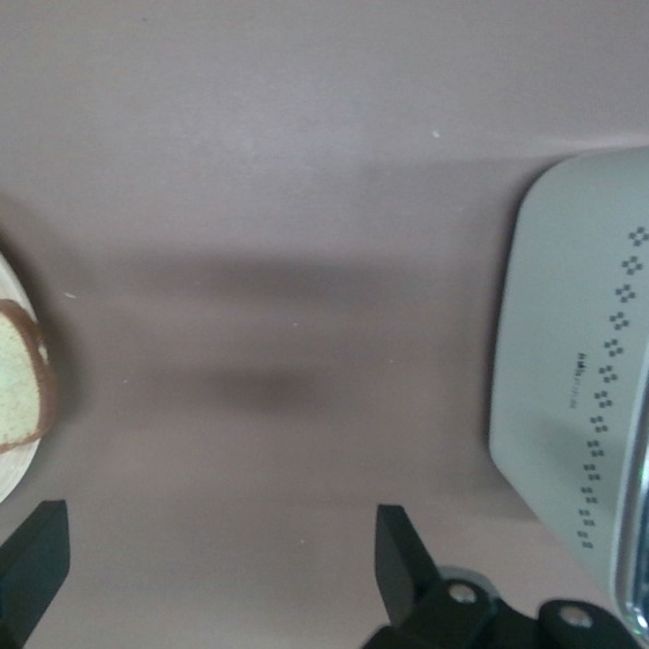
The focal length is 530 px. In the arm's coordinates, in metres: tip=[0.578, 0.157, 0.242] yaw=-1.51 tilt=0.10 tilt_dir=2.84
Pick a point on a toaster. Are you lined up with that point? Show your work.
Toaster: pixel (582, 406)
Where the gripper would land: (255, 337)
Gap right in the image ≈ 0.176 m
Gap up in the image ≈ -0.007 m
Image right, in the arm's axes = (cos(yaw), sin(yaw)) = (cos(-1.51), sin(-1.51)) = (0.061, -0.998)
Image up, in the arm's axes = (-sin(yaw), cos(yaw)) = (0.998, 0.061)
Move = gap right × image right + gap up × image up = 0.176 × (0.061, -0.998) + (-0.007) × (0.998, 0.061) = (0.004, -0.176) m
Target = tip + move = (0.578, 0.157) + (0.004, -0.176) = (0.582, -0.019) m
Distance to move = √(0.004² + (-0.176)²) = 0.176 m
Lined up (within 0.02 m)? 0.176 ≥ 0.02, so no
